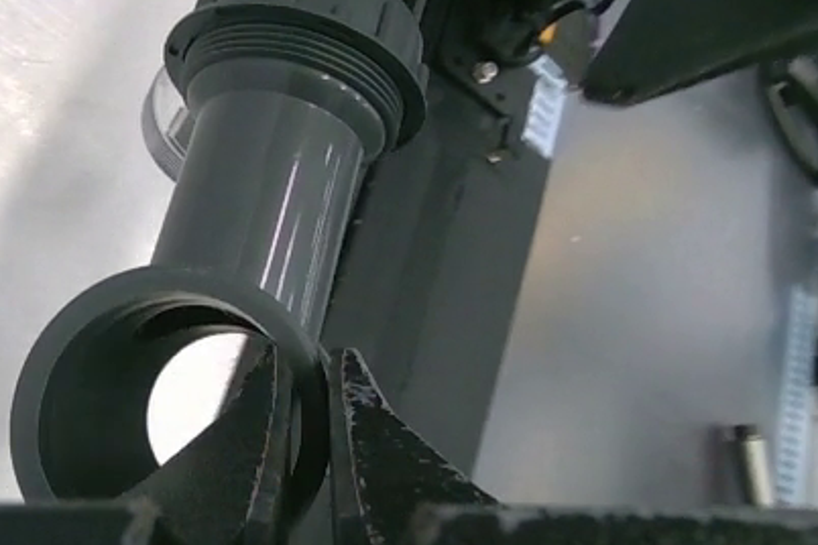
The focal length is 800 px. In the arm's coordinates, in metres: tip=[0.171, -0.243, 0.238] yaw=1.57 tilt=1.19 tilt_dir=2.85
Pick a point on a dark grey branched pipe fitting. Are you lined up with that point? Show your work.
Dark grey branched pipe fitting: pixel (291, 59)
Where the gripper would land if it went straight down: (4, 403)
Error right in the image ≈ 0.008 m
Error up in the image ≈ 0.072 m
Image right, in the arm's axes = (cos(yaw), sin(yaw)) = (cos(1.57), sin(1.57)) = (0.001, 1.000)
Image up, in the arm's axes = (-sin(yaw), cos(yaw)) = (-1.000, 0.001)
Move = error right × image right + error up × image up = 0.008 × (0.001, 1.000) + 0.072 × (-1.000, 0.001) = (-0.072, 0.008) m
Goal = tip + move = (0.171, -0.243) + (-0.072, 0.008) = (0.099, -0.235) m
Distance to move = √((-0.072)² + 0.008²) = 0.072 m
Lined up (within 0.02 m)? 0.072 ≥ 0.02, so no
